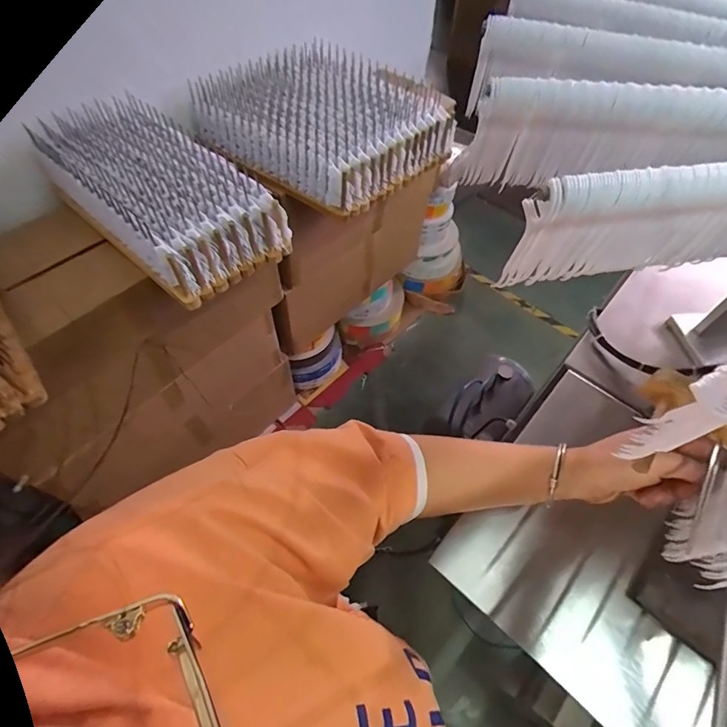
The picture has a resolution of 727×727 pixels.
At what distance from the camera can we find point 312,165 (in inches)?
34.86

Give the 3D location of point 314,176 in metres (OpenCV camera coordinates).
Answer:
(-0.108, -0.409, 0.911)

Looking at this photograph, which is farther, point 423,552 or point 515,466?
point 423,552

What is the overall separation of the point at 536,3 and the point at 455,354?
1.420 m

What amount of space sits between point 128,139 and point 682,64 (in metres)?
0.833

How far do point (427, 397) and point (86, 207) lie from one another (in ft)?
4.326

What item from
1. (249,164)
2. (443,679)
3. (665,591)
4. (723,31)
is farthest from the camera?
(443,679)

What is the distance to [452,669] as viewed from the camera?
45.65 inches

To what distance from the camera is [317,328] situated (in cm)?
141.3

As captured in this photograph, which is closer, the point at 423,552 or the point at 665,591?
the point at 665,591

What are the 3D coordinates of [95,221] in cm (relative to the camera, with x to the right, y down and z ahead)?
(-47.0, -24.8, 73.0)

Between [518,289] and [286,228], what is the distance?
4.619 ft

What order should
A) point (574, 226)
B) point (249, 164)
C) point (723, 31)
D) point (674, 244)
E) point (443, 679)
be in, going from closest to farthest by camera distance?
point (574, 226) → point (674, 244) → point (723, 31) → point (249, 164) → point (443, 679)

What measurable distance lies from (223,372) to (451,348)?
973mm

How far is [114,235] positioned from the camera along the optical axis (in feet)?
2.392

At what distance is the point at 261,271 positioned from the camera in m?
0.964

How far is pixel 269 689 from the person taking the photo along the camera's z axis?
19.6 centimetres

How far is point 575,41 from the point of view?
30.5cm

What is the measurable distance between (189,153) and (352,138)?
33.1cm

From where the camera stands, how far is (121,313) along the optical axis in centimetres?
79.5

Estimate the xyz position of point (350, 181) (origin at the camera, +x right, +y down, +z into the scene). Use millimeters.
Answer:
(-27, -372, 853)

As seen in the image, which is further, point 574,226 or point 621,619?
point 621,619

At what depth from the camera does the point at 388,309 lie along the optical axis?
1.659m
